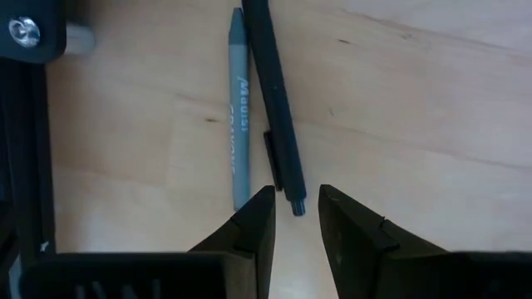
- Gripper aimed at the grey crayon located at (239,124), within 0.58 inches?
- Nope
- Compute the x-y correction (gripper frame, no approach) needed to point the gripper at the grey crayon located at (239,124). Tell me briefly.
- It's 0.9 inches left and 1.0 inches up.
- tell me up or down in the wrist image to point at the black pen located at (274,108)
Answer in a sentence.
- In this camera frame, the fingers aim at the black pen located at (274,108) once they move up.
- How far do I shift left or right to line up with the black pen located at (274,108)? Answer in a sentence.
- Centering the tool tip on the black pen located at (274,108) calls for a sideways translation of 0.3 inches left.
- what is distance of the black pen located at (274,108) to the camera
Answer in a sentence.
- Along the camera's viewing axis, the black pen located at (274,108) is 4.5 inches out.
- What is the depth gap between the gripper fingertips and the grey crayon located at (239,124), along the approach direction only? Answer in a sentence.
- The gripper's remaining advance to be level with the grey crayon located at (239,124) is 0.7 inches.
